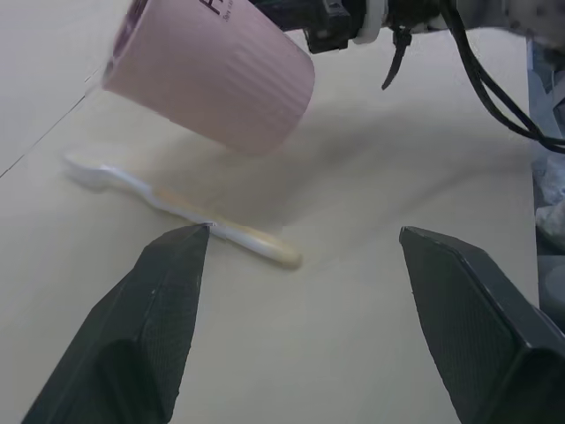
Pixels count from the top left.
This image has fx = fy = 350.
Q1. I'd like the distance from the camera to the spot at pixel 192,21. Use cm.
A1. About 17.4 centimetres

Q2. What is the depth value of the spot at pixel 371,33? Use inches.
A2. About 9.4 inches

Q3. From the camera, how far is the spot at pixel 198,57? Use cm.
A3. About 18.3 centimetres

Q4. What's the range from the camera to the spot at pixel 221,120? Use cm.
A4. About 21.7 centimetres

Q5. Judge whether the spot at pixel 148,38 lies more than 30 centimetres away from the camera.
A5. No

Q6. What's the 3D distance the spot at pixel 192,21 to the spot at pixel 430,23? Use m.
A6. About 0.171 metres

